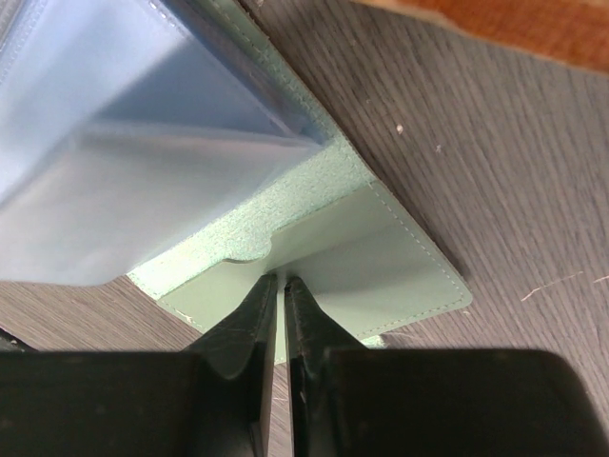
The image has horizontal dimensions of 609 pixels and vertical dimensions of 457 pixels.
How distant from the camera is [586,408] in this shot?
32 millimetres

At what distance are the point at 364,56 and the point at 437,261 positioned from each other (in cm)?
6.8

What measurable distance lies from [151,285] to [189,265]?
0.023 meters

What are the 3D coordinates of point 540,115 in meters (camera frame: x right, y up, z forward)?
(0.055, 0.026, 0.099)

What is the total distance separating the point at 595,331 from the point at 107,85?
172 millimetres

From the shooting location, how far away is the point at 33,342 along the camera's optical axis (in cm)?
21.5

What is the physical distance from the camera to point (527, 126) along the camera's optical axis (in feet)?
0.331

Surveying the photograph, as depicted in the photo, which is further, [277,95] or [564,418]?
[277,95]

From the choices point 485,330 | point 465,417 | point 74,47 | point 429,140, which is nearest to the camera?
point 465,417

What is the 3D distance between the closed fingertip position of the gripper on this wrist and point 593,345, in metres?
0.118

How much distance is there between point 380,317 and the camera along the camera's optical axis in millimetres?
154

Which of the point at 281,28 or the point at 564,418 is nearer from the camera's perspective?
the point at 564,418

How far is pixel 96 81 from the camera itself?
3.53 inches

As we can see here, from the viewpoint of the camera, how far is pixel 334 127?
0.347 feet

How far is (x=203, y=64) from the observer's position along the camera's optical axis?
0.086 metres

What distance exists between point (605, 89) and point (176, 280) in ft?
0.458

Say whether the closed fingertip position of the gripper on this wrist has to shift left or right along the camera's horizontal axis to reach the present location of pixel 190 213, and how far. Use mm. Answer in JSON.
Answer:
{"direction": "left", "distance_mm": 23}

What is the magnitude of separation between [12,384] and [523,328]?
16.1cm

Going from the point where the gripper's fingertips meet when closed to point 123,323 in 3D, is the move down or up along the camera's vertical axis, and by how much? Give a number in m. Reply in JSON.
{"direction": "down", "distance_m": 0.025}

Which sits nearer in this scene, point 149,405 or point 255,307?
point 149,405

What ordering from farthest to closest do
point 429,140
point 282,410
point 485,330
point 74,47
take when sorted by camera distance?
point 282,410, point 485,330, point 429,140, point 74,47

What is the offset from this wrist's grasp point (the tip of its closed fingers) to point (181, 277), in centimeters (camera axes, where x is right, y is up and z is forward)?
(-3.7, 0.1, 0.4)

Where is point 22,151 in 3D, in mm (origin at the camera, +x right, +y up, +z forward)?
(-76, 21, 107)

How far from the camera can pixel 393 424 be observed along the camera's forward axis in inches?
1.20

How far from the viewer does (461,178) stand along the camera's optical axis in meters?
0.113

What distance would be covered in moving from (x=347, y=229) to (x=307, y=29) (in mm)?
58

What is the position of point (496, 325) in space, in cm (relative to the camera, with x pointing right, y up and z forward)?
(7.0, -3.5, 15.3)
